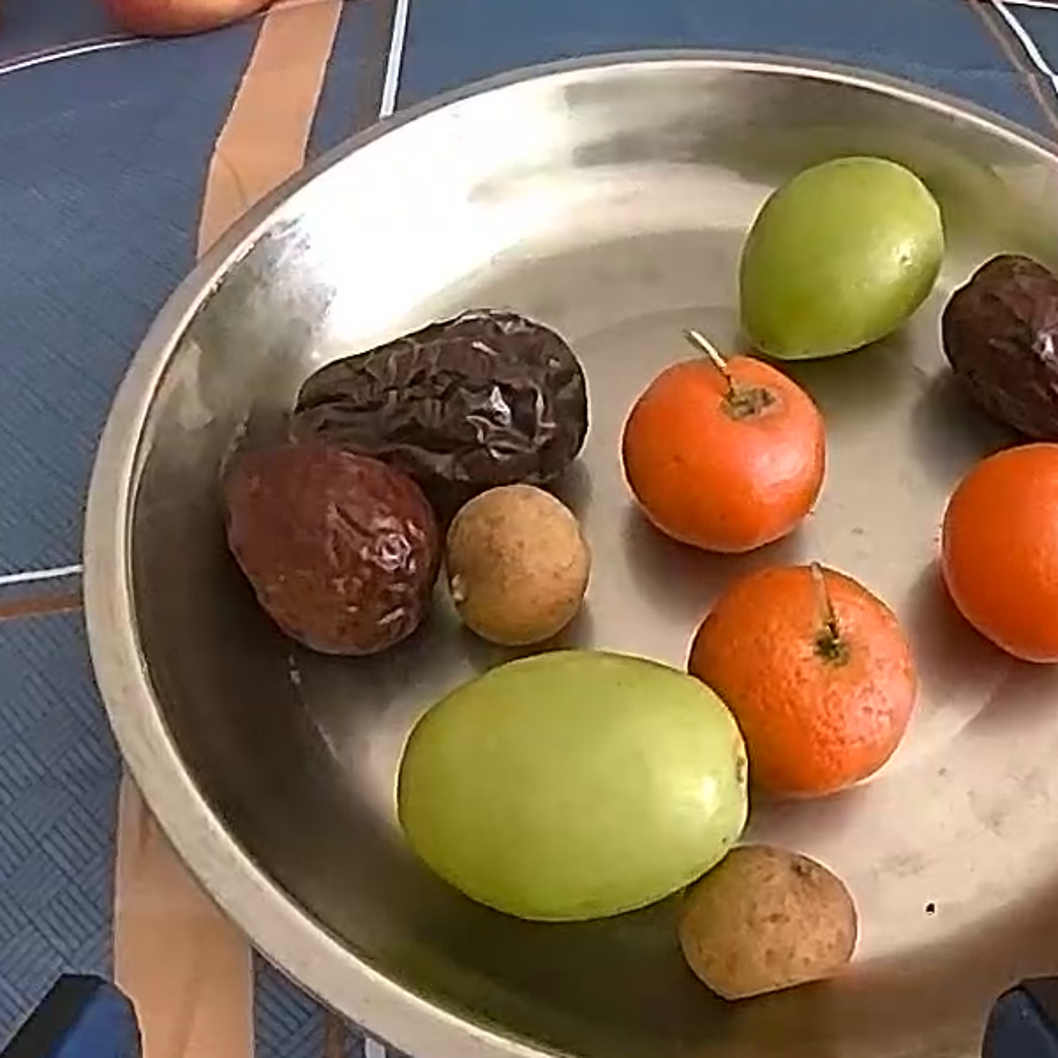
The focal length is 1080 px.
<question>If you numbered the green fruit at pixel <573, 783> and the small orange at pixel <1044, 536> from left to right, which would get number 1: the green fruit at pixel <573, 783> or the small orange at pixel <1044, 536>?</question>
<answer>The green fruit.</answer>
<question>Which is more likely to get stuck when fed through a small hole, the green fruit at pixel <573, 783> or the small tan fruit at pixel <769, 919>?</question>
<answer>The green fruit.</answer>
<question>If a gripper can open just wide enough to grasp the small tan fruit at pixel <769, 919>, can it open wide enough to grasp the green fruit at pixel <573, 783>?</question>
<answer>No.</answer>
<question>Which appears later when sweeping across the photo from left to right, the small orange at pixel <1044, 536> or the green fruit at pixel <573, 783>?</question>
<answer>The small orange.</answer>
